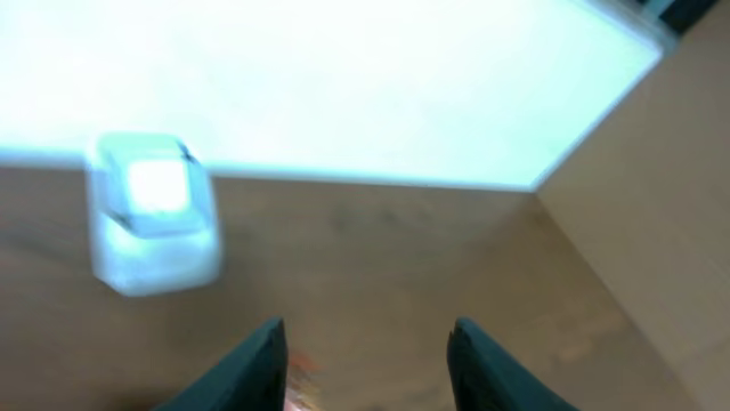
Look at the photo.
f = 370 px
Q1. Find the distance between point 516,252 and the camera. I need it in m. Reply in plain English.
A1. Somewhere near 0.675 metres.

Q2. What is the distance between the camera and point 19,293 in m? Reply in plain English.
A2. Estimated at 0.310 metres.

Q3. What's the camera's distance to point 248,287 in m? Reply in plain English.
A3. I'd estimate 0.404 metres.

Q4. Report the point-to-point distance between point 89,22 and point 19,293. I need it in m. Reply in plain English.
A4. My estimate is 0.238 metres.

Q5. Which is nearer to us in this shot, point 89,22 or point 635,176? Reply in plain English.
A5. Point 89,22 is closest.

